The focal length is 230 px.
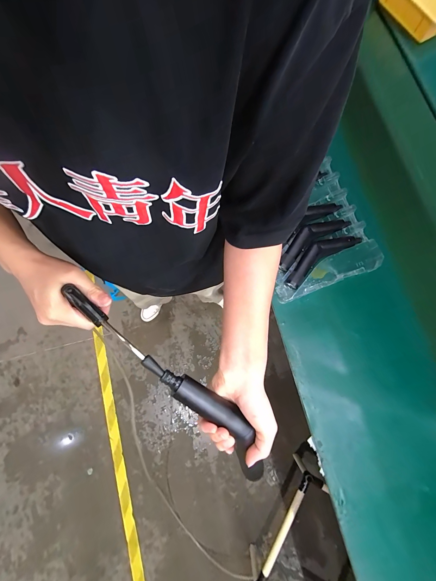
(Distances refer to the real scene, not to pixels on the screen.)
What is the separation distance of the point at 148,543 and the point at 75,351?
99.3cm

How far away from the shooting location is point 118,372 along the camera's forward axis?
4.207 ft

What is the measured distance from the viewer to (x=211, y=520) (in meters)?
1.088

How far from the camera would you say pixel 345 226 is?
24.67 inches

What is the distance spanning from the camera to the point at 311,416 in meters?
0.572

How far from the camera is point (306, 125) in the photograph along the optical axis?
19.1 centimetres

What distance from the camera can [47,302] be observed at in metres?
0.290

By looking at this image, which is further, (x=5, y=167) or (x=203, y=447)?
(x=203, y=447)

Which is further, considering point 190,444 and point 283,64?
point 190,444

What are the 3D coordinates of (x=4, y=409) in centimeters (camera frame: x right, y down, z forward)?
(-113.0, 63.2, 123.2)

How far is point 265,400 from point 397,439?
50.4 cm

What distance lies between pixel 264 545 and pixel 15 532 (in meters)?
1.198

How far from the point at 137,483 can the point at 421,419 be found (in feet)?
4.112

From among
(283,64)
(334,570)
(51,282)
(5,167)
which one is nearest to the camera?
(283,64)

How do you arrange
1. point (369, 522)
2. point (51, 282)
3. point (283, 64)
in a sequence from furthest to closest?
point (369, 522)
point (51, 282)
point (283, 64)

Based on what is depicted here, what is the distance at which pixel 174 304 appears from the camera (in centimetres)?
134.1

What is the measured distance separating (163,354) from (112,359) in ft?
0.955

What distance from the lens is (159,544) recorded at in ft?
3.615

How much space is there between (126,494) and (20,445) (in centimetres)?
61.5

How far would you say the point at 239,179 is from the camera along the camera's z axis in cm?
24.4

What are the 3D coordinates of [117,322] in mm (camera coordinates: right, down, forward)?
(-566, 181, 1309)

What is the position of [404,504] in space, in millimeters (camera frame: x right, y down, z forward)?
(419, 480, 521)

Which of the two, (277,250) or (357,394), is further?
(357,394)
